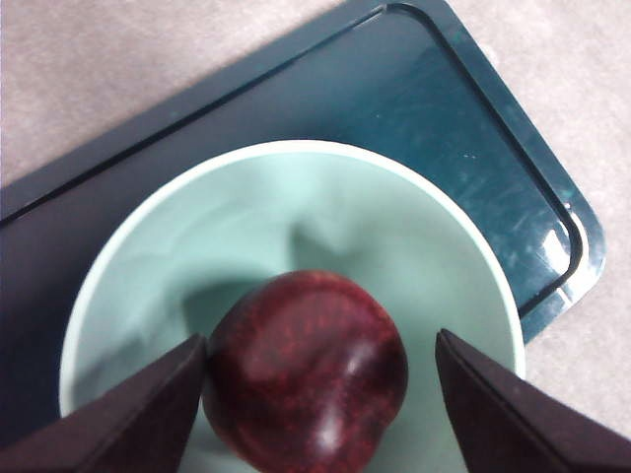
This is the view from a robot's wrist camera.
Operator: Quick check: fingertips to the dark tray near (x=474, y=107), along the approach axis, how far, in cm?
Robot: 10.8 cm
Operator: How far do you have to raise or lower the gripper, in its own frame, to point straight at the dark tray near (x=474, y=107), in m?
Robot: up: 0.054 m
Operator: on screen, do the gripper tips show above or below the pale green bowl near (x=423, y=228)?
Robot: below
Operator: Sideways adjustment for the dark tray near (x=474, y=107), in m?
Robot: right: 0.068 m
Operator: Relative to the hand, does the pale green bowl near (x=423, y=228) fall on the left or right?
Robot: right
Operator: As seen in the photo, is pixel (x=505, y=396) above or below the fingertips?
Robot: below
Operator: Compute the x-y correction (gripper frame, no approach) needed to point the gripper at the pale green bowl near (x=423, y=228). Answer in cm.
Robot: right: 3.1 cm, up: 2.3 cm
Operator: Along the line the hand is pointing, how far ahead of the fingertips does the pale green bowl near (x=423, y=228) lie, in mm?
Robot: 31 mm
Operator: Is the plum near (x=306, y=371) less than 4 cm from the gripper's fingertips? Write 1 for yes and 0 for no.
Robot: 1
